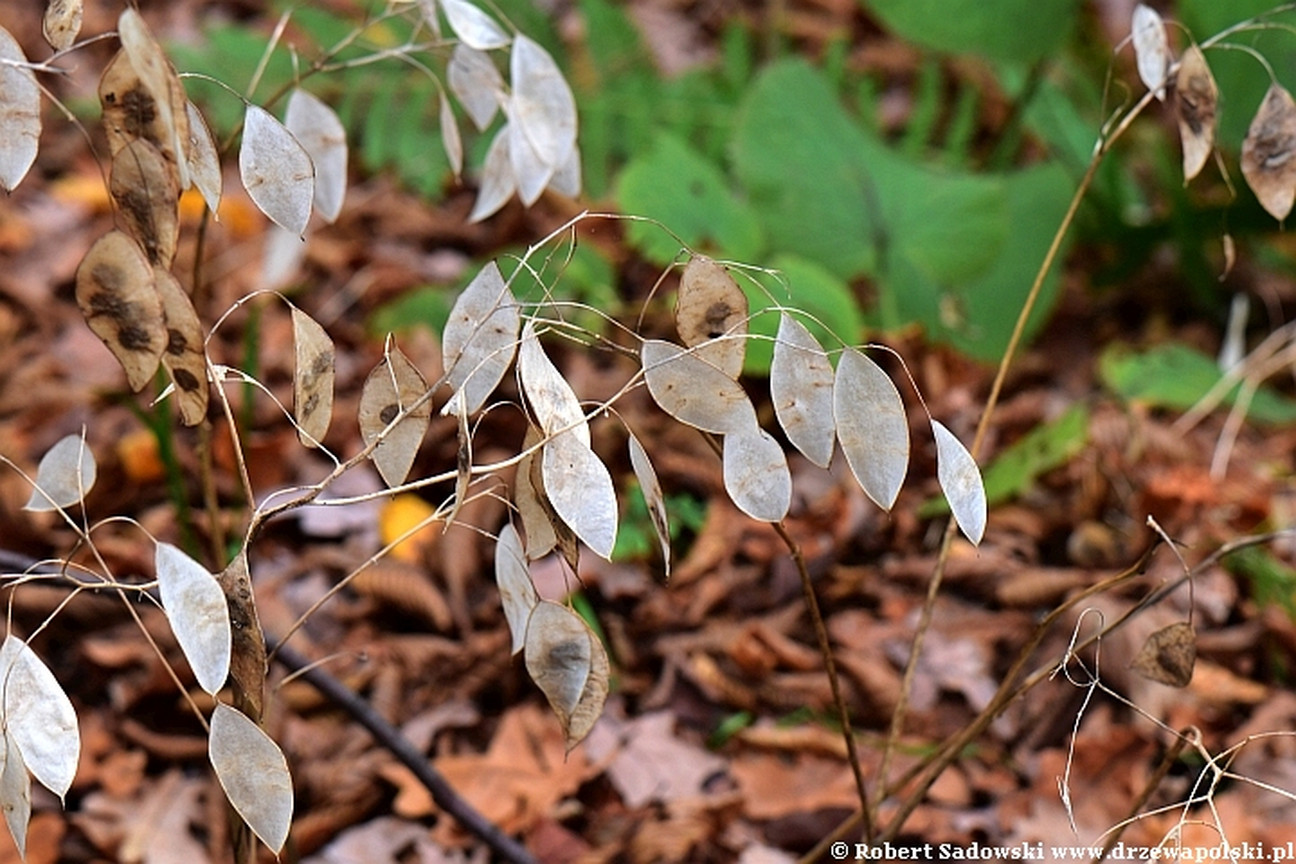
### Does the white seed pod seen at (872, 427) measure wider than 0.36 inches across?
yes

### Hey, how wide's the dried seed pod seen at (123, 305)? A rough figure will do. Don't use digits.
one inch

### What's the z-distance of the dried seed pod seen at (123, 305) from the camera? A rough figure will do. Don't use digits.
twenty-two inches

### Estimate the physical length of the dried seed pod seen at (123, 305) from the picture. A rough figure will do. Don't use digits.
two inches

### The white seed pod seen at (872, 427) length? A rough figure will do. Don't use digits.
two inches

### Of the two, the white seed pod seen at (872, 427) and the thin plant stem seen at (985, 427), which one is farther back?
the thin plant stem

